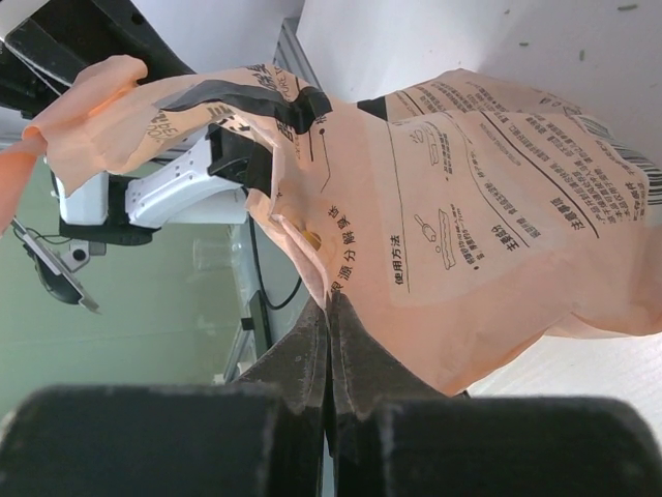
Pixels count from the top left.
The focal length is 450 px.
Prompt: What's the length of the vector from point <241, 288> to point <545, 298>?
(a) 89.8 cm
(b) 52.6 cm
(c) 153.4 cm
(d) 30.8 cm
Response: a

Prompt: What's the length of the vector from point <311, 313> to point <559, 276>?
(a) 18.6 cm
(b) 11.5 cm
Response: b

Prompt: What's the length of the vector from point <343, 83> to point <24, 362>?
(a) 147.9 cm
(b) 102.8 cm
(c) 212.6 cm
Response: a

